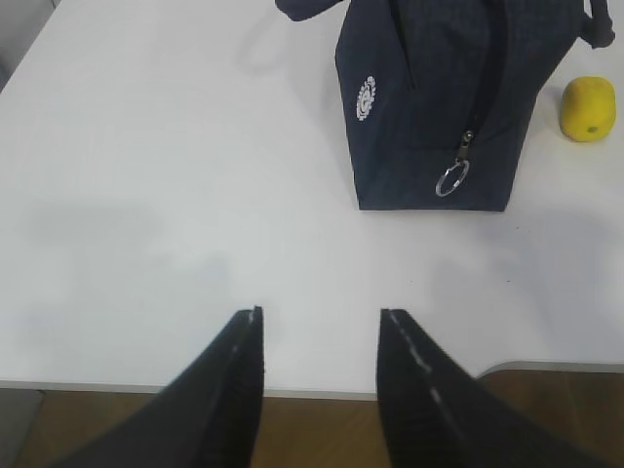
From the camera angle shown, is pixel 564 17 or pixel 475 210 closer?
pixel 564 17

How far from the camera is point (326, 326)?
38.2cm

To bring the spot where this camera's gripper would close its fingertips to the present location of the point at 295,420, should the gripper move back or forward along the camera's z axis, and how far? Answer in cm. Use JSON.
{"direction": "forward", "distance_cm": 22.6}

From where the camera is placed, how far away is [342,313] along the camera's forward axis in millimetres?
387

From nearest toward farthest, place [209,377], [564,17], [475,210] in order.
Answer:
[209,377]
[564,17]
[475,210]

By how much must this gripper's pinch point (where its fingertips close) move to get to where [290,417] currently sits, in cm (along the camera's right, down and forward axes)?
(-1.9, 10.8, 22.7)

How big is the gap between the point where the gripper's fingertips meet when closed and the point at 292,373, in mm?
257

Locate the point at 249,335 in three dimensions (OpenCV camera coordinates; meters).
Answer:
(-0.013, 0.025, 0.100)

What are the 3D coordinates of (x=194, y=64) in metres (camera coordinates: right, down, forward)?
(-0.140, -0.183, 0.575)

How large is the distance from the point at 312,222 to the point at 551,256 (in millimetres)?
204

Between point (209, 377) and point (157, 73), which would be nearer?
point (209, 377)

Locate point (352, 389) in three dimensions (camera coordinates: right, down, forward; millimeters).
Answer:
(30, 126, 353)

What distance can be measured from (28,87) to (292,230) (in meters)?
0.38

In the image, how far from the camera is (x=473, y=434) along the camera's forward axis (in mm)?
68

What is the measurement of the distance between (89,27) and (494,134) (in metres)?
0.54

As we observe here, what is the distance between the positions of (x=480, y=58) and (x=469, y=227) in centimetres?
15.9

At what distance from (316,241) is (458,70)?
0.605 feet

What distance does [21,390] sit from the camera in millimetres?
379

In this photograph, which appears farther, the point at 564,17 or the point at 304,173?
the point at 304,173

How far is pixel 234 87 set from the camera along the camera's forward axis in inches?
21.60

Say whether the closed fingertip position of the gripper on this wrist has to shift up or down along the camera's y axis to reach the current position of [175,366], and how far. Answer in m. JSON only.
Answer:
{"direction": "down", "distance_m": 0.079}

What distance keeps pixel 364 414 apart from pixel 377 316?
75 millimetres

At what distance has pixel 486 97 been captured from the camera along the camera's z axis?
33.5 cm

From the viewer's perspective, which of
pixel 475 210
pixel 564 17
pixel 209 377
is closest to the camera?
pixel 209 377

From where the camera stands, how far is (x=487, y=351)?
1.190 feet

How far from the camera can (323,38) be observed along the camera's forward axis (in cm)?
58.8

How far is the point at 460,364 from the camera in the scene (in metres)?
0.36
